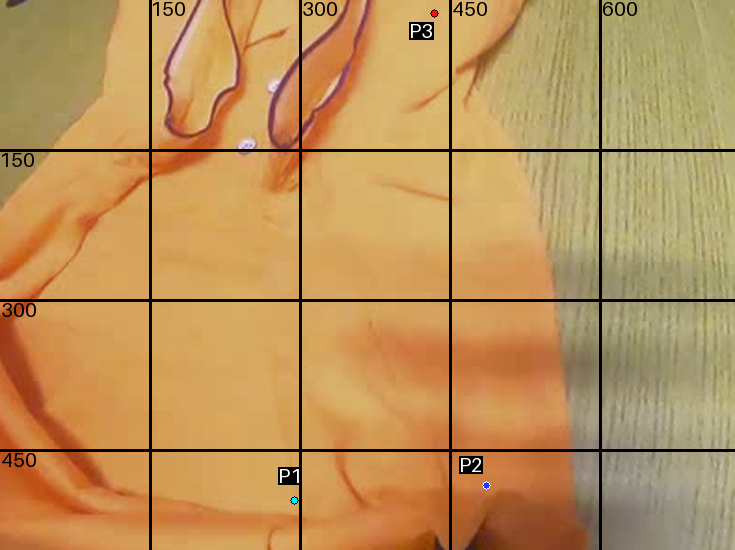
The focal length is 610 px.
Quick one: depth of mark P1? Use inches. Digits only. 6.9
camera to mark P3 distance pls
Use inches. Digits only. 11.0
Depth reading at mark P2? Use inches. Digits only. 6.6
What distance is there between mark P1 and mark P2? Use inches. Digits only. 2.4
